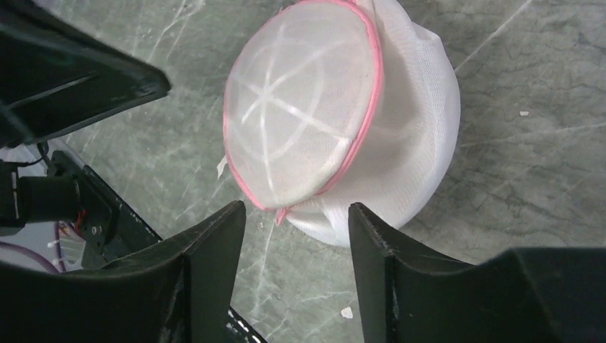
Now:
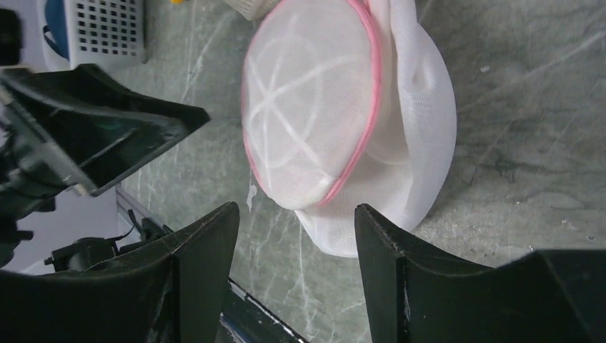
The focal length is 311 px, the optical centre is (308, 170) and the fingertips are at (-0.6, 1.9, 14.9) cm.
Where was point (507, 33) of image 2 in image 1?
[554, 89]
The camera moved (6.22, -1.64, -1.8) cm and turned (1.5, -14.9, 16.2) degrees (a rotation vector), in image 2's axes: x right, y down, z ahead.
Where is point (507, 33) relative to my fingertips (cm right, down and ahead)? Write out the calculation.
In image 1: (554, 89)
Lens distortion: small
With the camera's turn undone = (554, 89) rotated by (-1.5, 14.9, -16.2) degrees = (673, -21)
Disparity in x = 673 − 507 = 166 px
Pixels from centre = 673 − 308 = 365 px
Depth = (focal length × move right − pixels from centre × move ahead) ÷ disparity = (311 × 6.22 − 365 × (-1.8)) ÷ 166 = (1934.42 − (-657)) ÷ 166 = 2591.42 ÷ 166 = 15.6 cm
Right of the camera ≈ 10.1 cm
Down from the camera ≈ -7.0 cm
Offset = (right, down, depth) − fingertips = (10.1, -7.0, 15.6) − (-0.6, 1.9, 14.9) = (10.7, -8.9, 0.7) cm
Between the fingers? no
